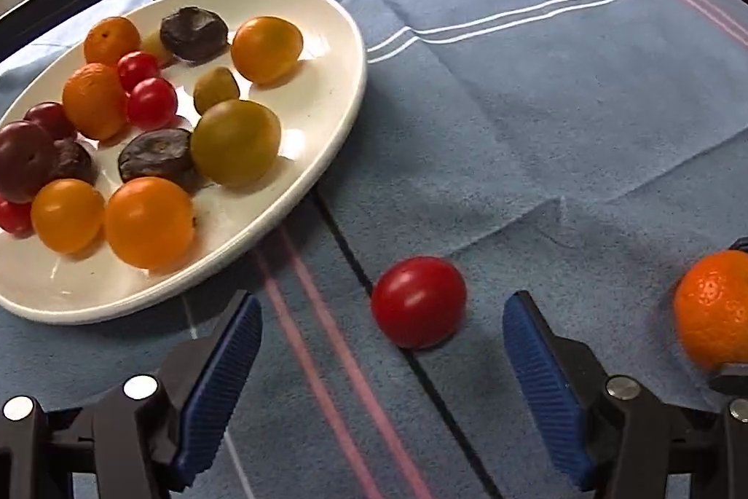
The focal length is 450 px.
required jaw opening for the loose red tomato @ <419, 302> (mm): 32
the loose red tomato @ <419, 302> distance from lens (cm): 13.7
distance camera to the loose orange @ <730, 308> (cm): 10.0
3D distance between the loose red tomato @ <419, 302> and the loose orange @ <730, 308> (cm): 10.0
